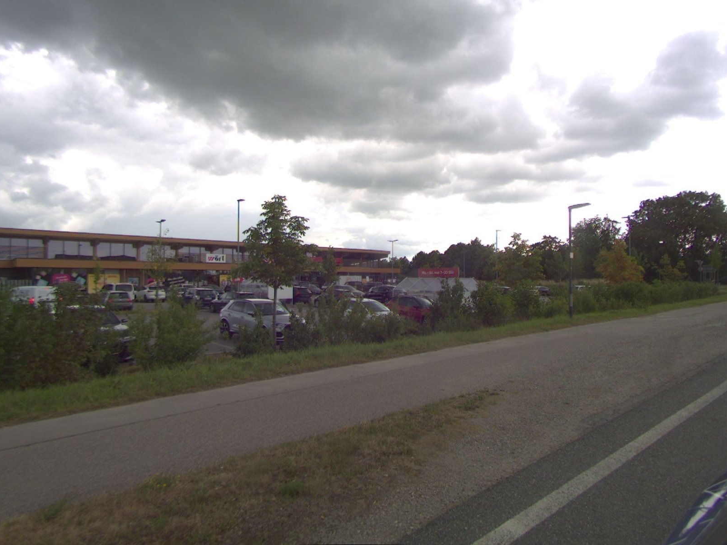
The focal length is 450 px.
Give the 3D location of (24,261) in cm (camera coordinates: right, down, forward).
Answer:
(-3909, -120, 5139)

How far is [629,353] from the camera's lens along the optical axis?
8.86 metres

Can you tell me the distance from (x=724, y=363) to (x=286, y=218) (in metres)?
10.8

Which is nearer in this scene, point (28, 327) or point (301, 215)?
point (28, 327)

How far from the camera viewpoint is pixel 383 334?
1356 centimetres

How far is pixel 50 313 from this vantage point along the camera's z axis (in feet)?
29.2

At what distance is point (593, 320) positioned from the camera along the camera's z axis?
15.8m

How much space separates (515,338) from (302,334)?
5.66 meters

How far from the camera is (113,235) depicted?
63.0m

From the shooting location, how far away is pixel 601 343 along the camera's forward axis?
1042 cm

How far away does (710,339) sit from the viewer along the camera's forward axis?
33.7 feet

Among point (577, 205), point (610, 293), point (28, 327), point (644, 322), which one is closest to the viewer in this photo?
point (28, 327)

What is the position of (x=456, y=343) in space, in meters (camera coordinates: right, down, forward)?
(2.20, 1.61, 10.71)

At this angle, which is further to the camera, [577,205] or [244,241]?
[577,205]

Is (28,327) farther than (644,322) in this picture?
No

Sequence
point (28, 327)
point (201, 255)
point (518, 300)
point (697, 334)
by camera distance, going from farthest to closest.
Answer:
1. point (201, 255)
2. point (518, 300)
3. point (697, 334)
4. point (28, 327)

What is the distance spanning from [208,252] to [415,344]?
60931mm

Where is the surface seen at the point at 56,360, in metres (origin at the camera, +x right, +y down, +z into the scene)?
(-5.97, 1.65, 8.68)

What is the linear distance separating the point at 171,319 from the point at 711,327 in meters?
14.8

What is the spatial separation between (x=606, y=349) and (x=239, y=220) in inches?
1158

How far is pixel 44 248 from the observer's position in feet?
196

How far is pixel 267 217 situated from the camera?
1335cm

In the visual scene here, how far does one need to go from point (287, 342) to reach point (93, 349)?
4.77 m
